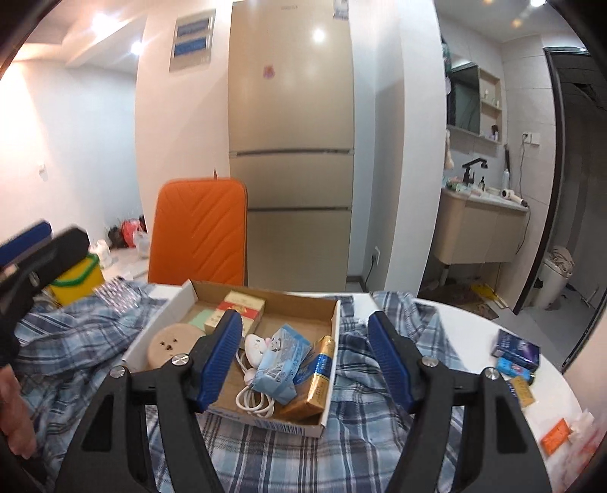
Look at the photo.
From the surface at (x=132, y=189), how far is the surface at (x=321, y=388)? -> About 3576 mm.
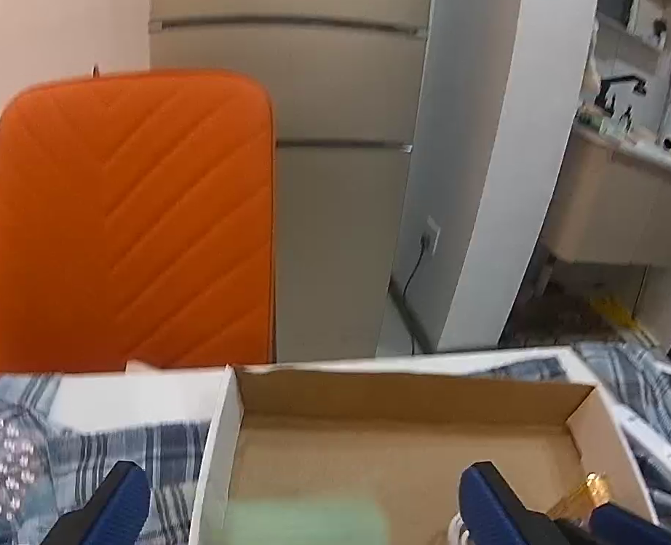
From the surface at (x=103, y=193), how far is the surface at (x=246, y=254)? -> About 168 mm.
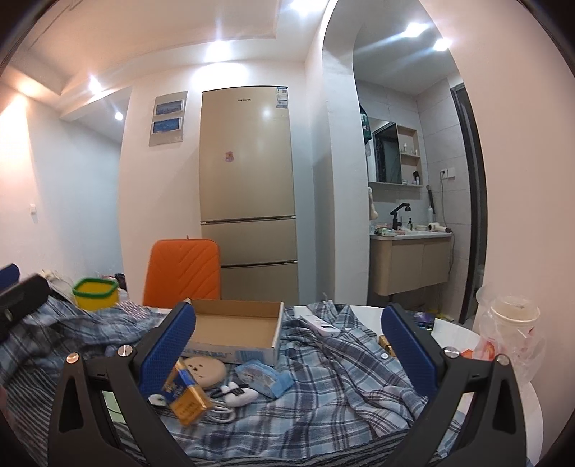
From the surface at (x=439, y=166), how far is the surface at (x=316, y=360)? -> About 2158 mm.
